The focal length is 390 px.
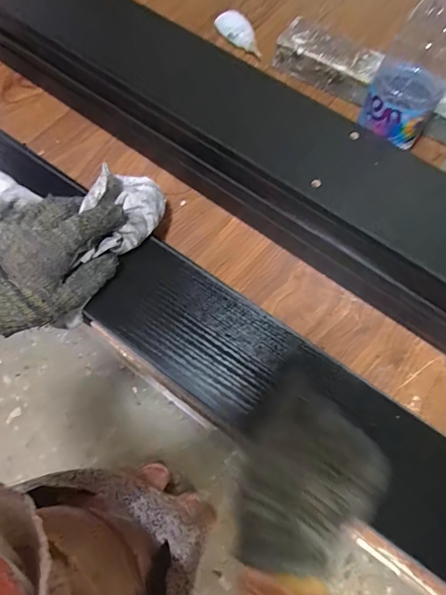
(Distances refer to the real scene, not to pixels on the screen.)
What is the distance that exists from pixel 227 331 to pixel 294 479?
0.141 m

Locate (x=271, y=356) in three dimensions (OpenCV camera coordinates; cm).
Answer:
(4.3, 5.2, 34.8)

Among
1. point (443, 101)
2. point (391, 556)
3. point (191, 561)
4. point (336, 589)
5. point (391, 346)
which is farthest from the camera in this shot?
point (336, 589)

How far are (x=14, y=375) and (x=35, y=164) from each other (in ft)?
3.175

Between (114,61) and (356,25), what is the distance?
379mm

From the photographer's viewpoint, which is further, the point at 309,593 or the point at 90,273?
the point at 90,273

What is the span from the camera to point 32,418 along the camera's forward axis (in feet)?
3.819

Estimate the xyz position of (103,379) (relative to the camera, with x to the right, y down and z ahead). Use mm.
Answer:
(-365, 251, 1198)

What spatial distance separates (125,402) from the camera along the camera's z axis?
1186 mm

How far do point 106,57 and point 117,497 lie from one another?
62.5 cm

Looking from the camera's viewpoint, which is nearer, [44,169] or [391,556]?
[391,556]

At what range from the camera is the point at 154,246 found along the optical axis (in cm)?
38.5

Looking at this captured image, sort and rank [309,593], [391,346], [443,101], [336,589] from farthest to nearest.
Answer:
[336,589], [443,101], [391,346], [309,593]

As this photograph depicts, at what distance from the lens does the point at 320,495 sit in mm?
250

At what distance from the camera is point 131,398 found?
119.0 cm

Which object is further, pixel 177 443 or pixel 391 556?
pixel 177 443

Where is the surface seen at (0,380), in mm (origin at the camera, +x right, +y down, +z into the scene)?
(-676, 253, 1193)

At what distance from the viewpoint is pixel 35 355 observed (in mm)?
1233

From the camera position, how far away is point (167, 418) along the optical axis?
1.172m

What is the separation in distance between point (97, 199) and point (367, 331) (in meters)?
0.290

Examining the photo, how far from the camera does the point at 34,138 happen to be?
0.479 metres

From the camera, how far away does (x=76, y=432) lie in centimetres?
115.8

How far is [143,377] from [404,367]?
3.031ft
